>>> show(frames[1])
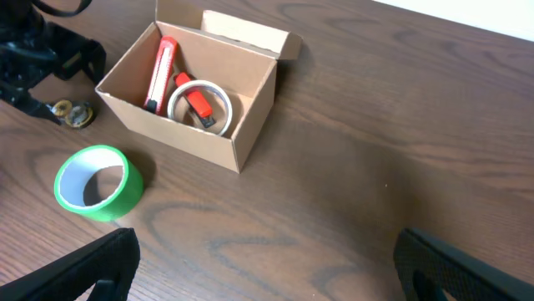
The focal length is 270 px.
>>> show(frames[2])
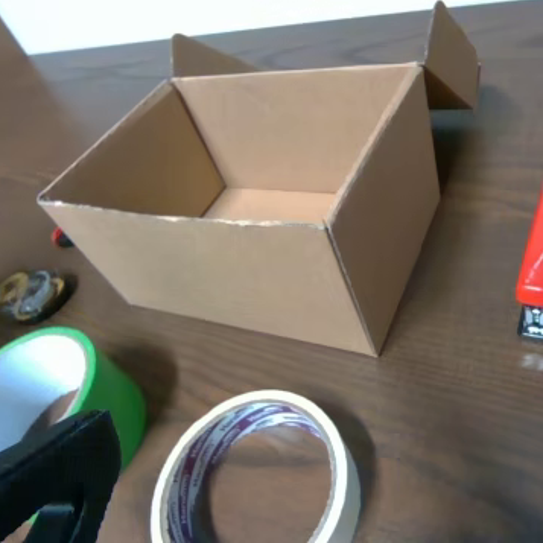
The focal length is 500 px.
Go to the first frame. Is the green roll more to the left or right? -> left
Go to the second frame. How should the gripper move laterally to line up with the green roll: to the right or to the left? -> left
